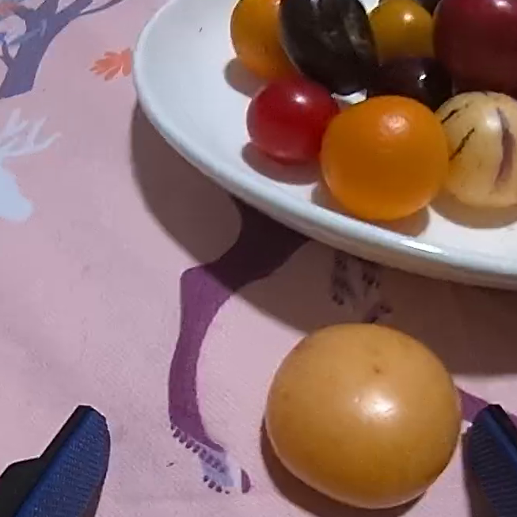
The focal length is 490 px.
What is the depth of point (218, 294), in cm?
14.1
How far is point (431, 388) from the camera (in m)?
0.098
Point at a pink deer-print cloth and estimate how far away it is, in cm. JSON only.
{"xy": [17, 258], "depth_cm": 14.9}
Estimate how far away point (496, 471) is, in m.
0.095
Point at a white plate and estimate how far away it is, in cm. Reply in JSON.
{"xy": [184, 36], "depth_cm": 19.8}
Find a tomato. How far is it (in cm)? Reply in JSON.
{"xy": [289, 115], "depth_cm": 14.4}
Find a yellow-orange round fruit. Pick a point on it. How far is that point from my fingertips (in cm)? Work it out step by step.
Where the fingertips would meet: pixel (288, 408), depth ≈ 13.1 cm
Yellow-orange round fruit: pixel (364, 404), depth ≈ 9.3 cm
Ahead = object depth - fingertip depth = 9.3 - 13.1 = -3.8 cm
Right of the fingertips ≈ 1.5 cm
Down from the fingertips ≈ -1.0 cm
Distance = sqrt(ahead^2 + right^2 + down^2) = sqrt((-3.8)^2 + 1.5^2 + (-1.0)^2) = 4.2 cm
